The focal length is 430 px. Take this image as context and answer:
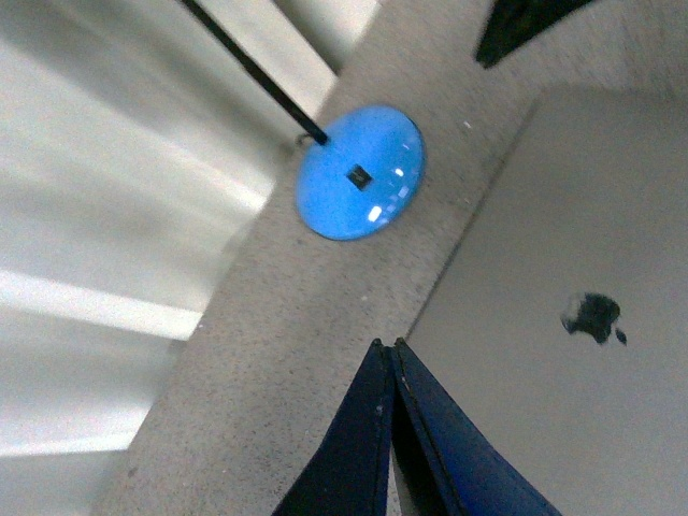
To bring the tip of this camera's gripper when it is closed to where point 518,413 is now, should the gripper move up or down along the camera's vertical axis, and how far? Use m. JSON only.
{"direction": "down", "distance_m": 0.071}

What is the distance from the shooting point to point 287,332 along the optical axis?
15.69 inches

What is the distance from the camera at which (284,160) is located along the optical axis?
1.644 ft

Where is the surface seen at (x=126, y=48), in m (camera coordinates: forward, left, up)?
(0.354, 0.181, 0.180)

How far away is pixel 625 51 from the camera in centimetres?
31.0

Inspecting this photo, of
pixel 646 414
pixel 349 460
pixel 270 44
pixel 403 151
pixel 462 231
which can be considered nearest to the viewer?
pixel 349 460

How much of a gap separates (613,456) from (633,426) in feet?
0.065

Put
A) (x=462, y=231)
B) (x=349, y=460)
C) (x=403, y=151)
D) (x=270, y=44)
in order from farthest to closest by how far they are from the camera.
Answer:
1. (x=270, y=44)
2. (x=403, y=151)
3. (x=462, y=231)
4. (x=349, y=460)

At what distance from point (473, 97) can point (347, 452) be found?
0.366m

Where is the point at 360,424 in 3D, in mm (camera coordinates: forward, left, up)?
(71, -3, -26)

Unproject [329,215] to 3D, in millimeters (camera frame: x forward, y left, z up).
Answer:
(386, 13, 44)

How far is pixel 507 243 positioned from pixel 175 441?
0.374m

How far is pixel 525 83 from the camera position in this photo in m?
0.346

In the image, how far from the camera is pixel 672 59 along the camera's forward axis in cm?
29.1

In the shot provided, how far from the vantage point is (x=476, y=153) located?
34.9cm

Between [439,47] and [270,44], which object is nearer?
[439,47]

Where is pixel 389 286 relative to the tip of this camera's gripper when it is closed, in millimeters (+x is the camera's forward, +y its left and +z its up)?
(252, -29, 3)

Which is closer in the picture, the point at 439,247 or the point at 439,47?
the point at 439,247

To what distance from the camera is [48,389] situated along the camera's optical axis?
402 mm

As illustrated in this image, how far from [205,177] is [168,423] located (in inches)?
10.30

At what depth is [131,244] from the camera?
0.421 meters

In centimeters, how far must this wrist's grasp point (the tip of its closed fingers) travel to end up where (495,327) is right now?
21.0

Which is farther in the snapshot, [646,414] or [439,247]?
[439,247]

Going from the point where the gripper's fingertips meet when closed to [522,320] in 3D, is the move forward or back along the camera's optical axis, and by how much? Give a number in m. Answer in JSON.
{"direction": "forward", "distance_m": 0.178}

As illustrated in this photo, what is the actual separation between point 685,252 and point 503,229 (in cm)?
10.5

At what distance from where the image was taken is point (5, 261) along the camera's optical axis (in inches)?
13.47

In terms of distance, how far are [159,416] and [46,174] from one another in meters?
0.268
